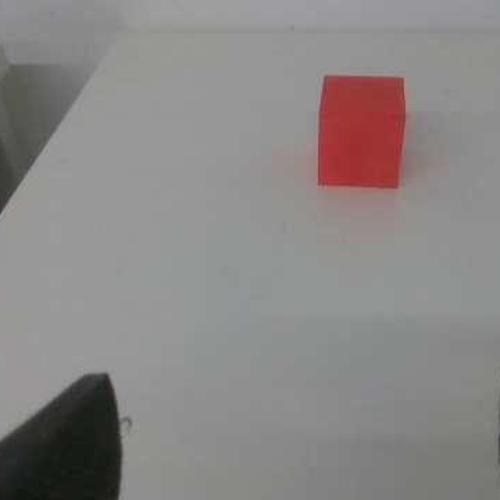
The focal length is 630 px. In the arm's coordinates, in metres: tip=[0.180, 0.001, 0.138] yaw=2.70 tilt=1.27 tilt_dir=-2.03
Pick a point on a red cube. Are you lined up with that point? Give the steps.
Red cube: pixel (363, 132)
Spot straight below the gripper: below the picture
Error right in the picture ~ 0.041 m
Error up in the picture ~ 0.259 m
Picture right, in the arm's axes = (cos(yaw), sin(yaw)) = (cos(2.70), sin(2.70)) = (-0.904, 0.427)
Picture up, in the arm's axes = (-sin(yaw), cos(yaw)) = (-0.427, -0.904)
Move = error right * picture right + error up * picture up = 0.041 * (-0.904, 0.427) + 0.259 * (-0.427, -0.904) = (-0.148, -0.217) m
Goal = tip + move = (0.180, 0.001) + (-0.148, -0.217) = (0.032, -0.216) m
Distance to move = sqrt((-0.148)**2 + (-0.217)**2) = 0.263 m
Lined up (within 0.02 m)? 0.263 >= 0.02, so no
